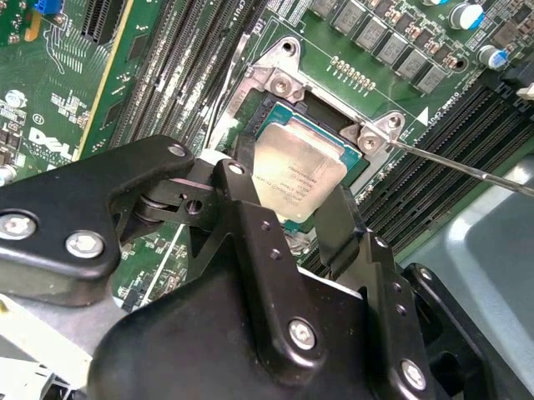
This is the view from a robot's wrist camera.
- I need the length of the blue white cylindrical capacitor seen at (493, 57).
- 10 millimetres.
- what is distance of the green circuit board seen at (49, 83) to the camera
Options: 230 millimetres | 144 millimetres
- 144 millimetres
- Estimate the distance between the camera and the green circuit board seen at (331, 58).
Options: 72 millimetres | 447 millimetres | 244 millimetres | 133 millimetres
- 133 millimetres
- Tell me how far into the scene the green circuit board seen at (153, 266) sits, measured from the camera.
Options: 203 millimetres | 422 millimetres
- 203 millimetres
